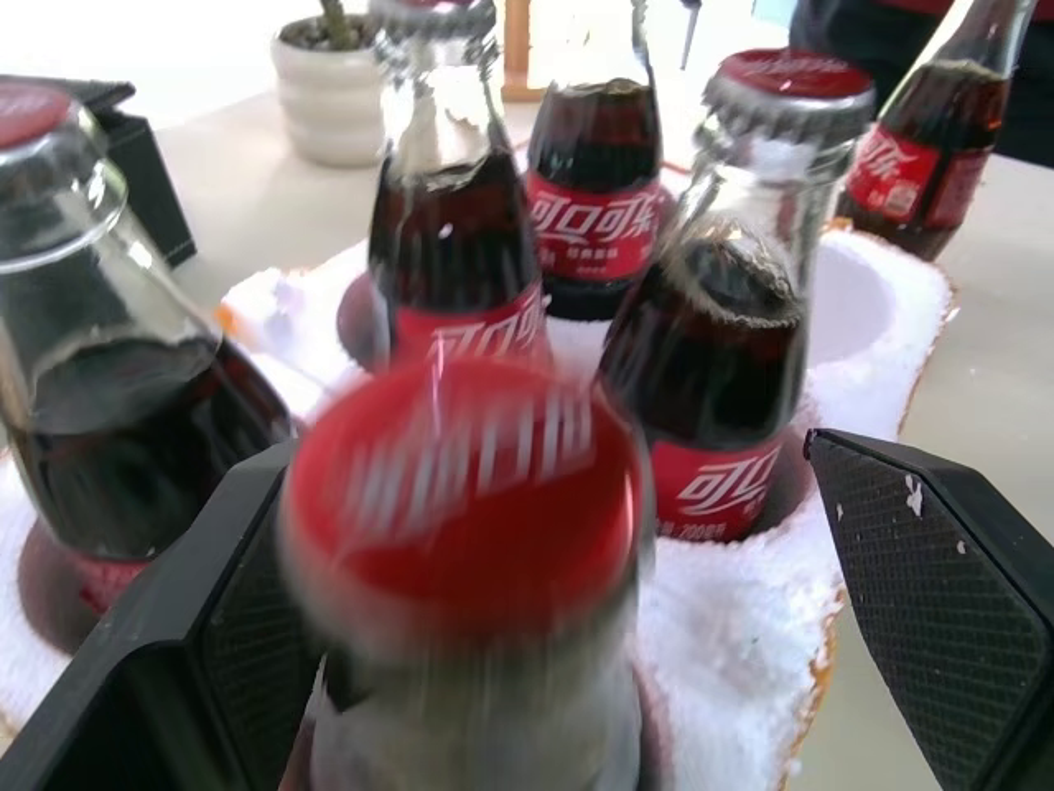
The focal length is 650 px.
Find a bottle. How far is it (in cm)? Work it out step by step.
Position in the image: (916, 172)
Edges: (892, 92), (997, 137)
Size in the image = √((997 − 892)² + (137 − 92)²) = 114 px
Real size ≈ 5.0 cm
Distance from the camera = focal length × real size / size in the image = 650 × 5.0 / 114 = 28.5 cm
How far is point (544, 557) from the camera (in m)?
0.061
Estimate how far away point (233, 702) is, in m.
0.062
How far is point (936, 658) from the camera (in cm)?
7.1
